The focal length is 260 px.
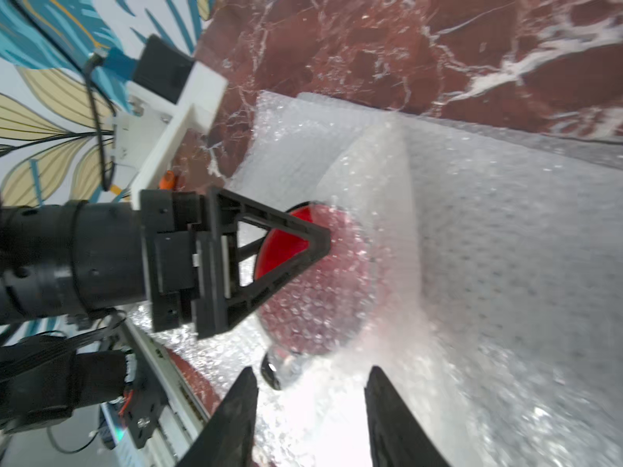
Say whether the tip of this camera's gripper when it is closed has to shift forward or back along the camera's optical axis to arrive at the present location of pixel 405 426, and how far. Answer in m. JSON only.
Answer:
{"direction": "back", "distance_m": 0.028}

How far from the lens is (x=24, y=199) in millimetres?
470

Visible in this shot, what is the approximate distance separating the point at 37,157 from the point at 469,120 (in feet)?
2.200

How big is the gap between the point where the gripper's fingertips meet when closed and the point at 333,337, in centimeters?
5.4

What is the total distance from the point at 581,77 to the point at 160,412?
1.719 feet

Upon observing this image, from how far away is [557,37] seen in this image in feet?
0.654

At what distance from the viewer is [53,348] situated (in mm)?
300

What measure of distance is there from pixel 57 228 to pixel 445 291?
24.0 cm

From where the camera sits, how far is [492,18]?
0.228 m

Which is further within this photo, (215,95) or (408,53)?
(408,53)

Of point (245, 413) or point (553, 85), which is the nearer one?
point (245, 413)

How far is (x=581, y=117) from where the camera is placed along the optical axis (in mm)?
183

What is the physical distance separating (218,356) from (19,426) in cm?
21.2

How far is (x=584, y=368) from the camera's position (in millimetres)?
155

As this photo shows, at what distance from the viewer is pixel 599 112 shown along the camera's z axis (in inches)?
7.01

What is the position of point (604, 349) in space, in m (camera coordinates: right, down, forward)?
(0.168, 0.062, 0.153)

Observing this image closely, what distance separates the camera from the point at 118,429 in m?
0.381

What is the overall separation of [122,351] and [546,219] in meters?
0.508

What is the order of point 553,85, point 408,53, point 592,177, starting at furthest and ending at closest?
point 408,53
point 553,85
point 592,177

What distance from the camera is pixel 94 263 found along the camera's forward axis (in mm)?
129

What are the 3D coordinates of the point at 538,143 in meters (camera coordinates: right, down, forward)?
(0.163, -0.060, 0.189)

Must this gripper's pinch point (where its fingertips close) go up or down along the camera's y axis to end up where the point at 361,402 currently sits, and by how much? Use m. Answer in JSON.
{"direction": "down", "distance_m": 0.072}

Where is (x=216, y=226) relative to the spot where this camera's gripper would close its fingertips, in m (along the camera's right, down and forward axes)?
(-0.043, -0.052, 0.024)

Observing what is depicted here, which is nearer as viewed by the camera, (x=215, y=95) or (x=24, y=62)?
(x=215, y=95)

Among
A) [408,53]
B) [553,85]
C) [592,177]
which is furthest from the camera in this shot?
[408,53]

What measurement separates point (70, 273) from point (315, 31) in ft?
1.210

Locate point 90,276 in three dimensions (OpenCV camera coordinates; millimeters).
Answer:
(-110, 20, 129)
